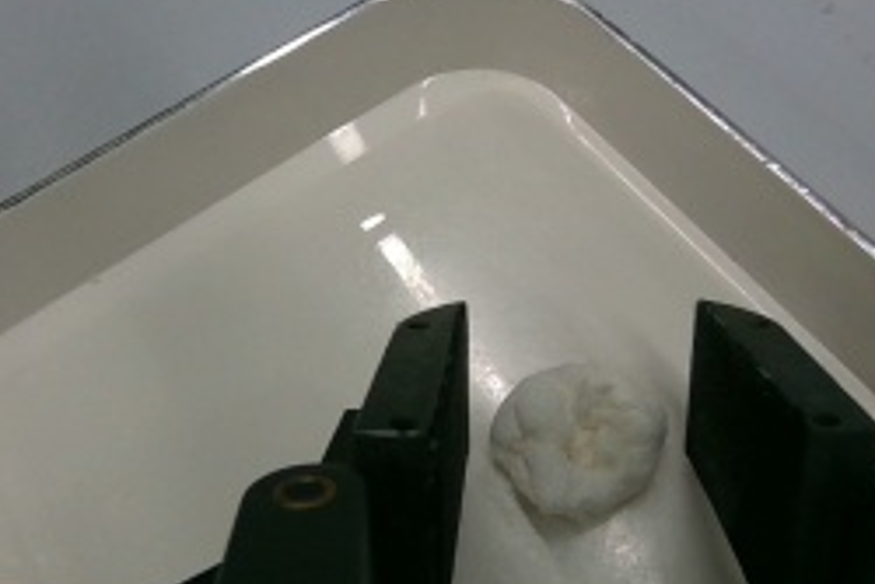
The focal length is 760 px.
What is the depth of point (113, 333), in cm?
13.1
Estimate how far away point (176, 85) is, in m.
0.159
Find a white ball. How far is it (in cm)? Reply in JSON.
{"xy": [575, 424], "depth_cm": 10.7}
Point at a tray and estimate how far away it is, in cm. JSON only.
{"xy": [47, 393], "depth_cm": 12.7}
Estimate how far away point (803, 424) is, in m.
0.070
